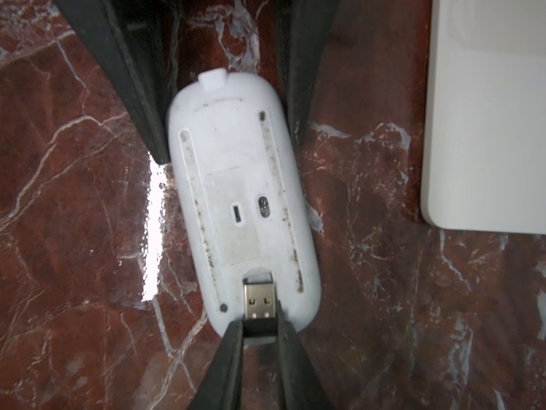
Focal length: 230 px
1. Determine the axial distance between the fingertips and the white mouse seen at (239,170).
3cm
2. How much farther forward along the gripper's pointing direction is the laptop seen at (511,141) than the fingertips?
6cm
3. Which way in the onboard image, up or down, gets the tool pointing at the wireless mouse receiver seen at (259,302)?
Up
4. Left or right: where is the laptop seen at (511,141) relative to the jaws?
Right
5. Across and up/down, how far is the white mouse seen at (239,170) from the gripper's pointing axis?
Left by 1cm, up by 6cm
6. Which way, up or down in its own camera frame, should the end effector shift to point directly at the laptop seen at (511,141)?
Up
